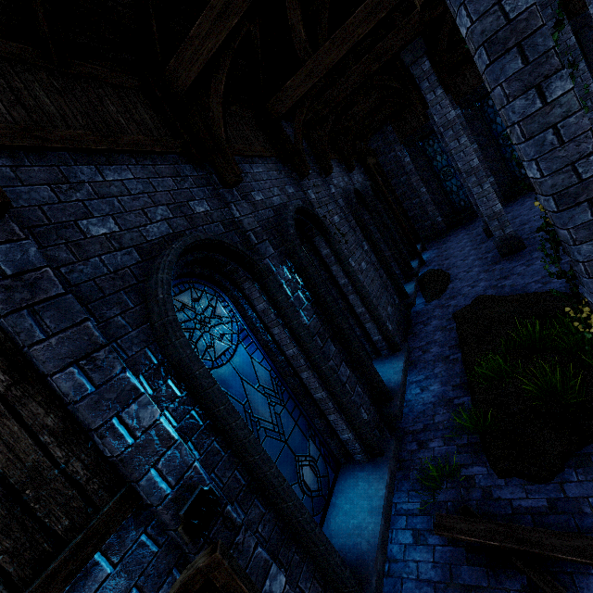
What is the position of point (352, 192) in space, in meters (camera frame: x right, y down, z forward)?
(1.82, -3.38, 9.61)

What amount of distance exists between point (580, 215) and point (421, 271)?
1137 cm

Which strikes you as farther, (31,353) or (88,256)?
(88,256)

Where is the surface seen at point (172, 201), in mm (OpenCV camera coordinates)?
(-1514, -1162, 3629)

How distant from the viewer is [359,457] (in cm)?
455

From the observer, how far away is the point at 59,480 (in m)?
1.94

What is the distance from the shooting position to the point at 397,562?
3730mm

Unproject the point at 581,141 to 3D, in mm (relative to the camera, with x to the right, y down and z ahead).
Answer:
(2624, -1429, 2730)

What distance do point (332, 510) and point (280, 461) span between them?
1109mm

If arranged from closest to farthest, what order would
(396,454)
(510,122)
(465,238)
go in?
(510,122) < (396,454) < (465,238)

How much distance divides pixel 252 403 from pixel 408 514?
2.76m

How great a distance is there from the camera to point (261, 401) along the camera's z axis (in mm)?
3979

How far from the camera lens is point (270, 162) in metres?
6.26

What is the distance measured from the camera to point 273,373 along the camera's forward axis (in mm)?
4371

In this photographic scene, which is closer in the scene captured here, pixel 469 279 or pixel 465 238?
pixel 469 279

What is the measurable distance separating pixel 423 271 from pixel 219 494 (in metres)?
13.1

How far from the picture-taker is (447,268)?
40.2ft

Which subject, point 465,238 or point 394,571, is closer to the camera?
point 394,571

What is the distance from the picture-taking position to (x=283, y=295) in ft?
13.6

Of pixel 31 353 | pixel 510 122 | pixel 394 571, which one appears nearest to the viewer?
pixel 31 353

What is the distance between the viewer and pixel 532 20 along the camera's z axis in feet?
8.46

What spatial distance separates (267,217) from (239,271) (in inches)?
65.6

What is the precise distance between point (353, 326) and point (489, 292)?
14.6 feet
